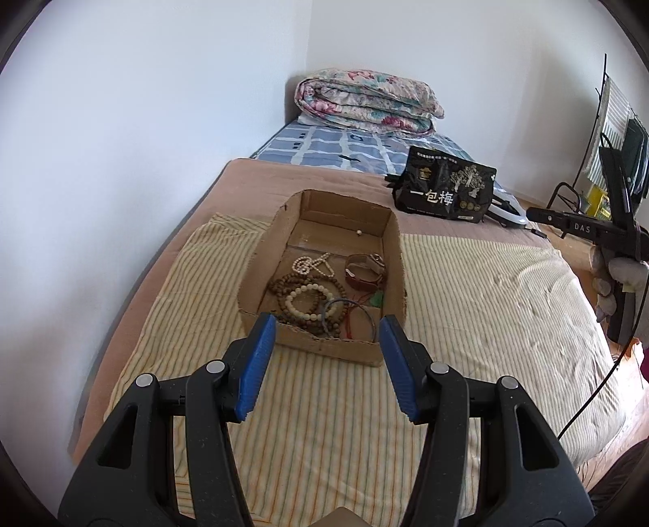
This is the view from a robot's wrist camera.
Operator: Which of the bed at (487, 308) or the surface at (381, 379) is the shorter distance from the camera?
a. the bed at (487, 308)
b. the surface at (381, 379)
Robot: b.
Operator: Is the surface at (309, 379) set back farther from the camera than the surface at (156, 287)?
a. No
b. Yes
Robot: a.
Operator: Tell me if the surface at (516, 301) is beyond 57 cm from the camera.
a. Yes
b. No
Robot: b.
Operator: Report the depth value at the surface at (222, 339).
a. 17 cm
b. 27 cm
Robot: b.
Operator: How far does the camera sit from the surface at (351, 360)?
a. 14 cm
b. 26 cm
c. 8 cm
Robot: b.
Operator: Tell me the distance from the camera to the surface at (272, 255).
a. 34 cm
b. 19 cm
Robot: a.
